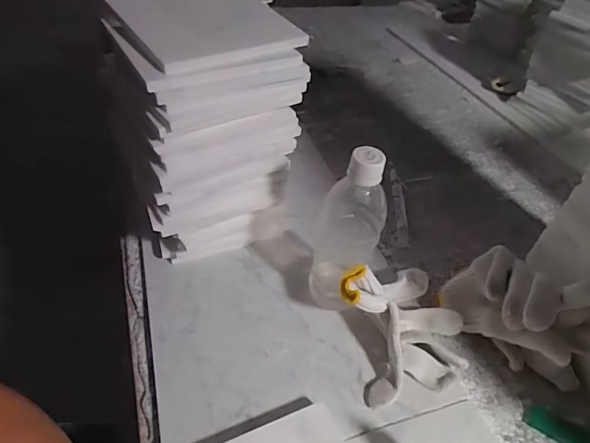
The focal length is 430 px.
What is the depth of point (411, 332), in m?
0.41
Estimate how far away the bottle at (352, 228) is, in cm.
46.0
